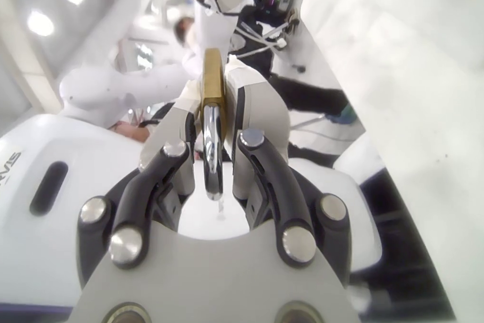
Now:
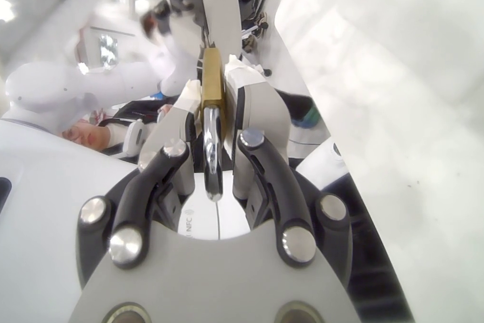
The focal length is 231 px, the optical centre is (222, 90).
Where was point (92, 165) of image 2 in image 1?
[134, 152]
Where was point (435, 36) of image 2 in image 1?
[455, 7]
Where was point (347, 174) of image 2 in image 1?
[384, 168]
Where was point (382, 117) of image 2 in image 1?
[408, 95]
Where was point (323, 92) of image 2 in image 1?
[352, 82]
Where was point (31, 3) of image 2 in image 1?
[75, 20]
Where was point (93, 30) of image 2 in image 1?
[131, 41]
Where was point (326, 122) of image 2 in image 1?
[354, 106]
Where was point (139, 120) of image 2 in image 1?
hidden
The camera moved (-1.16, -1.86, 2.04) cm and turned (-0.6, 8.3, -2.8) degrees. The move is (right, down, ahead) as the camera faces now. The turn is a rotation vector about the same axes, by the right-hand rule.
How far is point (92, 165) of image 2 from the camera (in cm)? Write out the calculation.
In image 1: (134, 152)
Lens distortion: small
Corrected for the turn = (134, 152) rotated by (0.6, -8.3, 2.8) degrees = (90, 148)
Parallax in y = 148 − 165 = -17 px
Pixels from centre = 148 − 90 = 58 px
Depth = (focal length × move down − pixels from centre × move ahead) ÷ parallax = (231 × (-1.86) − 58 × 2.04) ÷ (-17) = (-429.66 − 118.32) ÷ (-17) = -547.98 ÷ (-17) = 32.2 cm
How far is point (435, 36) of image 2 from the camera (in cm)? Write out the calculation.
In image 1: (455, 7)
Lens distortion: too large to triangulate
Depth by eye ≈ 20.2 cm
